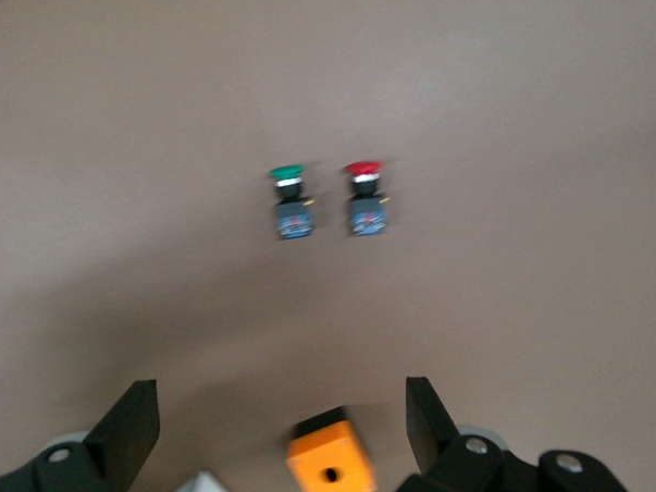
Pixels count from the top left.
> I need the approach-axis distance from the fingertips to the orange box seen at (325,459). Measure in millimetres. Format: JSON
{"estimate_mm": 290}
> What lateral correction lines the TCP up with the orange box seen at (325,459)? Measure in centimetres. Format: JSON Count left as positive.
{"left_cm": -3.1}
